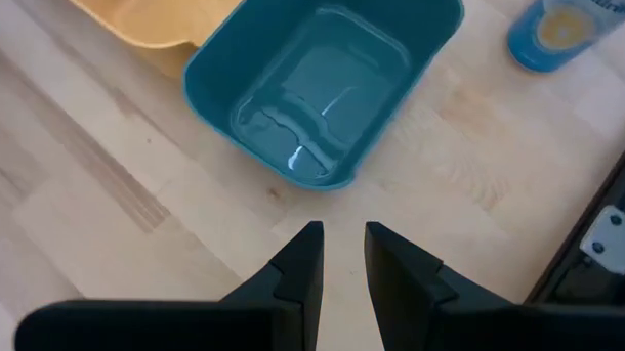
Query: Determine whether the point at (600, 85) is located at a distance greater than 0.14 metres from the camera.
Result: Yes.
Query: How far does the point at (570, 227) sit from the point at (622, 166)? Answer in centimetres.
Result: Approx. 8.1 centimetres.
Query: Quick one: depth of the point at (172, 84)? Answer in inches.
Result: Approx. 12.4 inches.
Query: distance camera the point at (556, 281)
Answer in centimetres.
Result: Approx. 26.2 centimetres.
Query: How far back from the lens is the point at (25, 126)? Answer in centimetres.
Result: Approx. 29.8 centimetres.
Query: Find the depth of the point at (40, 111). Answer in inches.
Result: Approx. 11.9 inches.
